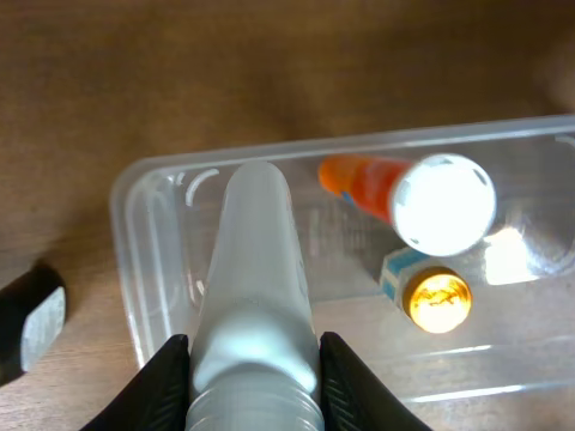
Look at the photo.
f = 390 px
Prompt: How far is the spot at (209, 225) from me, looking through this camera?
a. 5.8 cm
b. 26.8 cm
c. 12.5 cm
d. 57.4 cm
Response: b.

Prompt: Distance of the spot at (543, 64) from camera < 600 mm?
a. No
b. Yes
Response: b.

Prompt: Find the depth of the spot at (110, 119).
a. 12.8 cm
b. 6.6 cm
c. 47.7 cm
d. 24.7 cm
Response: d.

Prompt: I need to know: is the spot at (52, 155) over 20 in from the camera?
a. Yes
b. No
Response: b.

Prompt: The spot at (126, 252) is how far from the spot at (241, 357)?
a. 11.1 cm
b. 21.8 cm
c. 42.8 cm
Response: a.

